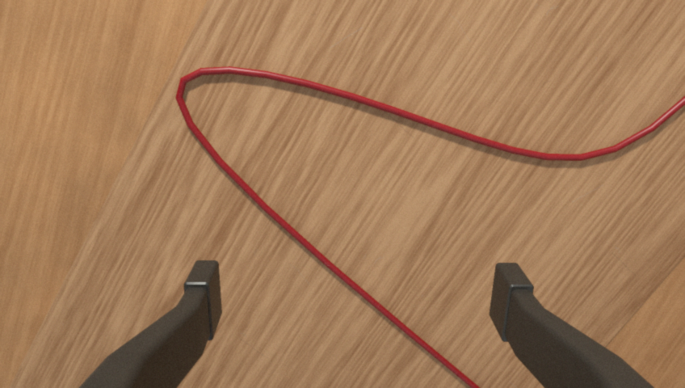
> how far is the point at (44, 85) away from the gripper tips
0.195 m.
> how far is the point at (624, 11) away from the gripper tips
0.199 m.
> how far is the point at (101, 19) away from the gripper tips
0.184 m.
